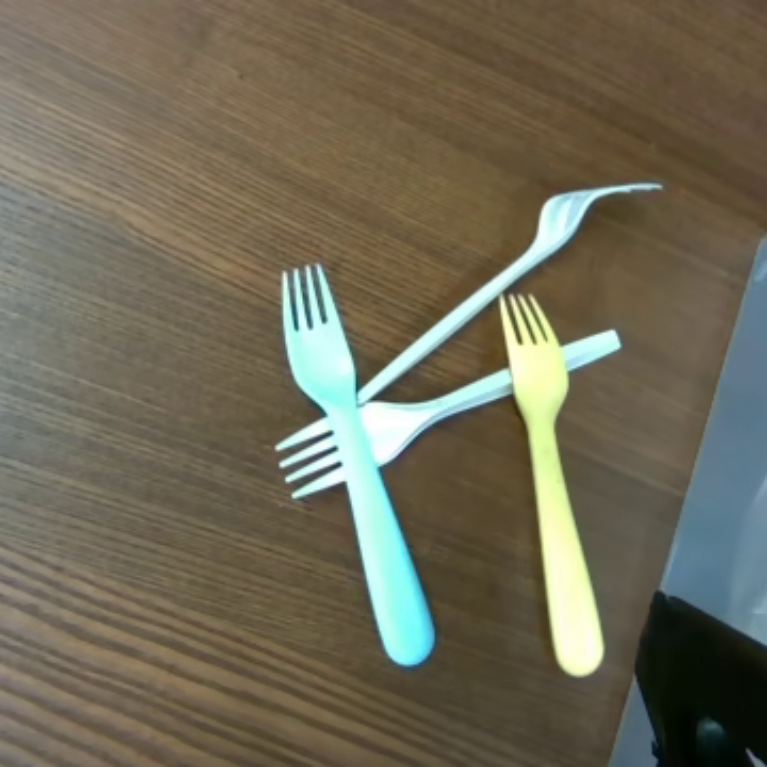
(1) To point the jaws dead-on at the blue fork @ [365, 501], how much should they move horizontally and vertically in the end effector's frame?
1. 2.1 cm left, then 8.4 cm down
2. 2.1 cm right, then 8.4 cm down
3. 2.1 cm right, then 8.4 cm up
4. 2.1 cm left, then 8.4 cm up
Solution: 2
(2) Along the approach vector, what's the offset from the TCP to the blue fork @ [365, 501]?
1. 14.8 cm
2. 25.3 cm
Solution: 1
